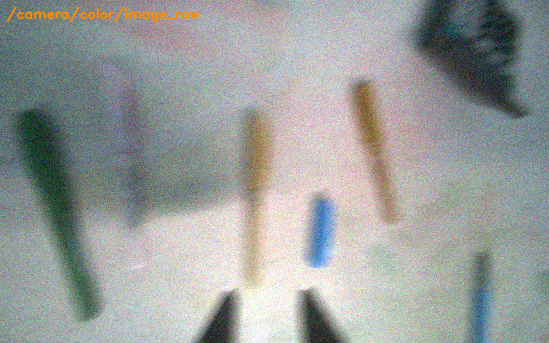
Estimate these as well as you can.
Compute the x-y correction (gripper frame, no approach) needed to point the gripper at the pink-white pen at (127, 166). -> Move the gripper 10.0cm left and 3.7cm up.
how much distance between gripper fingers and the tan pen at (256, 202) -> Distance is 8.1cm.
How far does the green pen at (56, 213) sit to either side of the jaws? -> Approximately 14.4cm left.
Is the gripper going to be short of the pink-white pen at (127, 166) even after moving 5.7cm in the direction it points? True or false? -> true
